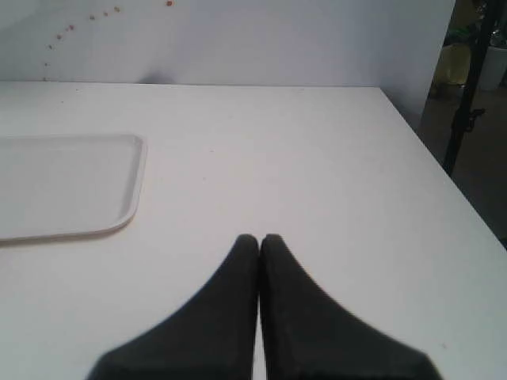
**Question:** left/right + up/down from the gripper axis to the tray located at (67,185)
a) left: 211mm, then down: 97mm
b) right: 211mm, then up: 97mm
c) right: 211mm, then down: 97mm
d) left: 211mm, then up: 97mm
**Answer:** a) left: 211mm, then down: 97mm

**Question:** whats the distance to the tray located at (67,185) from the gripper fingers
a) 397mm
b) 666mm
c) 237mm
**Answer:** a) 397mm

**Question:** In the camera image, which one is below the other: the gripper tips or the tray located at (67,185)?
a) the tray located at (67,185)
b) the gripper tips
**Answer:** b) the gripper tips

